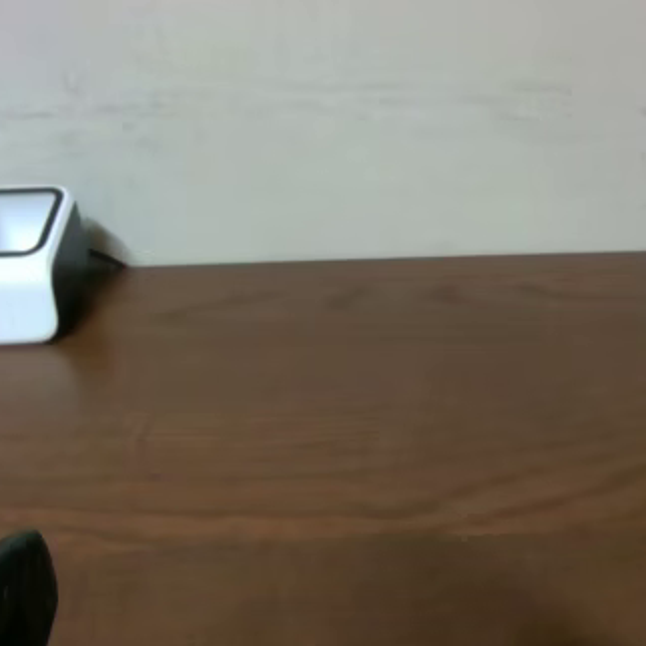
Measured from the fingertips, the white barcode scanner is 0.449 meters away.
